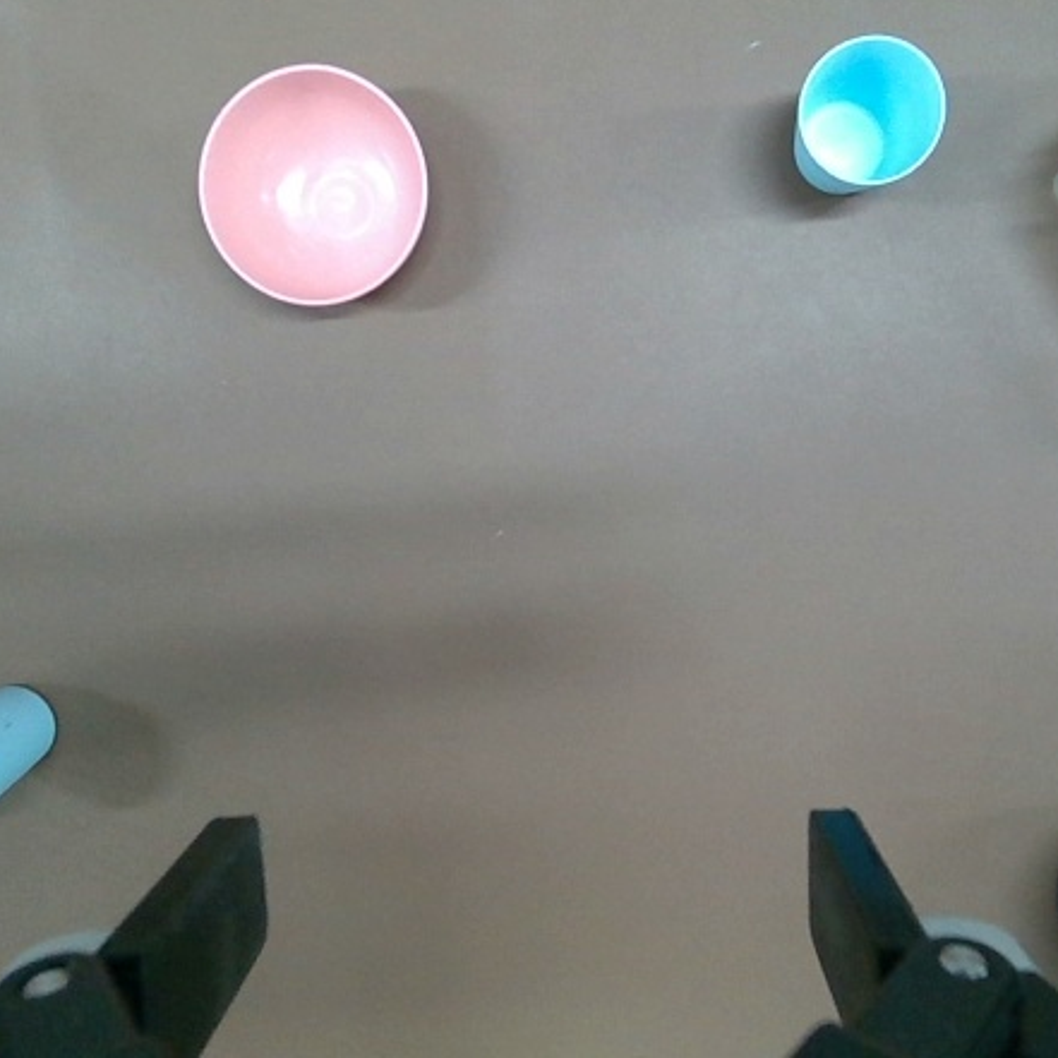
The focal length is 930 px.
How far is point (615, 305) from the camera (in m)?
0.578
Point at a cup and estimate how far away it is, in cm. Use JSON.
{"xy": [874, 97], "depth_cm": 54.1}
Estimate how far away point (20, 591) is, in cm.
62.4
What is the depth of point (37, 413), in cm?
60.7
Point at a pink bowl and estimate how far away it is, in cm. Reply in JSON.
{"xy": [315, 183], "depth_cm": 57.3}
